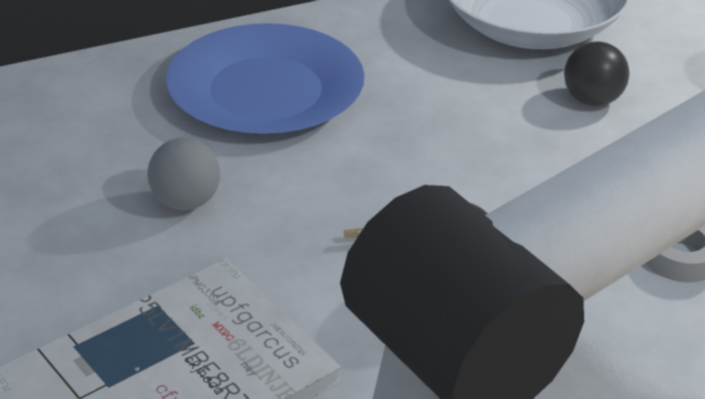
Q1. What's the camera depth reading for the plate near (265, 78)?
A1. roughly 118.3cm

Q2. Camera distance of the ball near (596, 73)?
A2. roughly 112.9cm

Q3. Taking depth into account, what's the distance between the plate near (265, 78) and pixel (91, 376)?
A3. roughly 39.0cm

